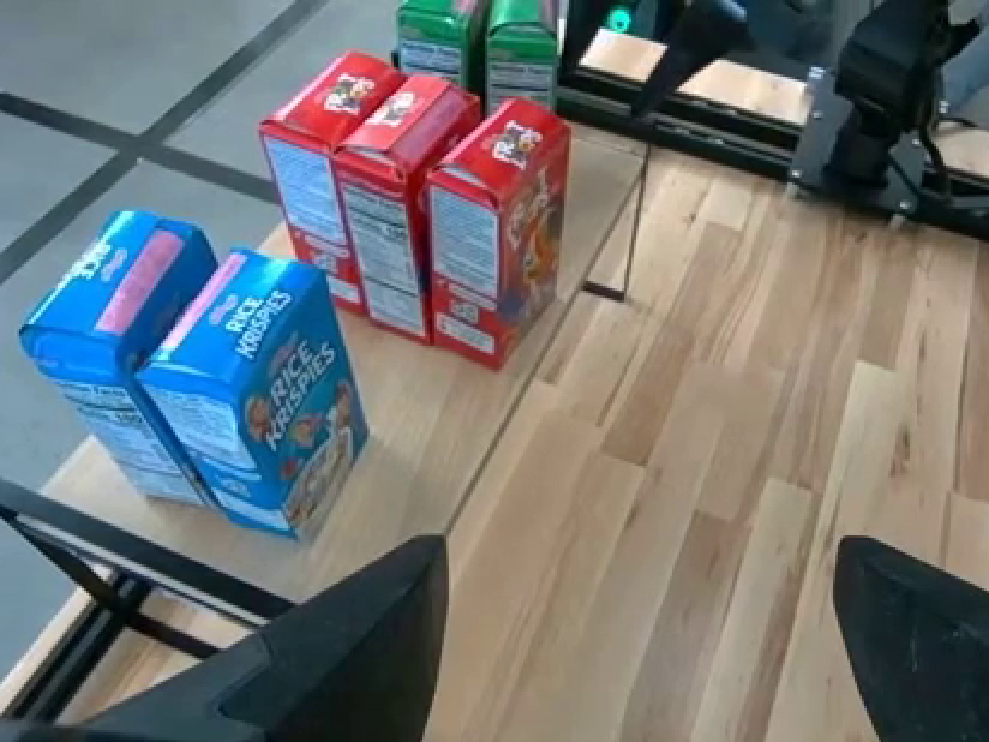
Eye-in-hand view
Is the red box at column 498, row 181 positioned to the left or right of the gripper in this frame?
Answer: left
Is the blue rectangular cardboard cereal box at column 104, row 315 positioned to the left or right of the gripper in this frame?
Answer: left
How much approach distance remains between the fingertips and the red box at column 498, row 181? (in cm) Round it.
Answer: 27
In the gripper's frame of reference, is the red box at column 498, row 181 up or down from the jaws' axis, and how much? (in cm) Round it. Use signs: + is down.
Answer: -4
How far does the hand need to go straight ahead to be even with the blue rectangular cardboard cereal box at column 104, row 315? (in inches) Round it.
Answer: 8
